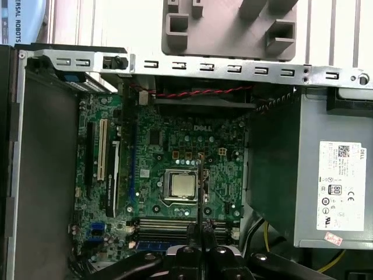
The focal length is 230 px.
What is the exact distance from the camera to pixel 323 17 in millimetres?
361

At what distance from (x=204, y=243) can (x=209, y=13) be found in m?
0.336

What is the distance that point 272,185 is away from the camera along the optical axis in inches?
10.02

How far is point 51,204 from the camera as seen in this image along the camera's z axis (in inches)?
10.84

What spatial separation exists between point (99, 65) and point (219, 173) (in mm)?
224

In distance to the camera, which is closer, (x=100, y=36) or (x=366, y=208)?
(x=366, y=208)

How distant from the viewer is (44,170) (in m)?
0.260

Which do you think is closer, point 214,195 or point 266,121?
point 266,121

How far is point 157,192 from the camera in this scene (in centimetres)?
33.8

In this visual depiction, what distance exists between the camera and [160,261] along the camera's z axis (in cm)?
10.5

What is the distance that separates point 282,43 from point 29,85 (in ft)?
1.044

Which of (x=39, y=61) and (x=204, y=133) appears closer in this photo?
(x=39, y=61)

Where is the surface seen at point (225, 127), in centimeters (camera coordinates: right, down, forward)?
(5.8, -2.3, 34.2)

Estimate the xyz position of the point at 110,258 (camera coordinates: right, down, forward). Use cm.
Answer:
(-11.0, 16.8, 33.4)

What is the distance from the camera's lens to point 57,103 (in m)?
0.285

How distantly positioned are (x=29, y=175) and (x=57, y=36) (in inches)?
8.92

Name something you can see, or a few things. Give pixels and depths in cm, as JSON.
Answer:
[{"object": "silver processor socket", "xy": [182, 185], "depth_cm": 33.4}, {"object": "ram", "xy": [175, 224], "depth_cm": 33.7}]

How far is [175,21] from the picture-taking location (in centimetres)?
31.7
